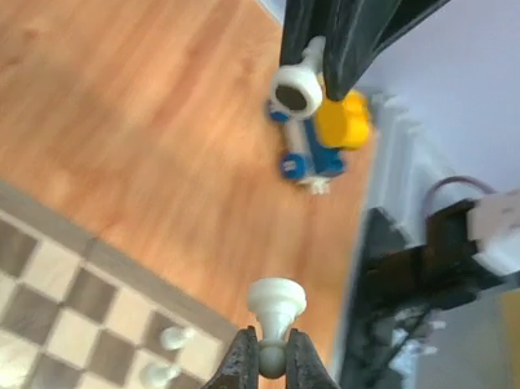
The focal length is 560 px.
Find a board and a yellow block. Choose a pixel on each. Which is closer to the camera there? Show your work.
Board: at (16, 359), depth ≈ 31.6 cm
Yellow block: at (343, 118), depth ≈ 53.6 cm
Depths: 31.6 < 53.6
Answer: board
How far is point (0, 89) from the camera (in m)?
0.379
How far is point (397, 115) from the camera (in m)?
0.791
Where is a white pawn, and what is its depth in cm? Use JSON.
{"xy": [274, 299], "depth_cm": 14.1}
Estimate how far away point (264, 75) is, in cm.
59.6
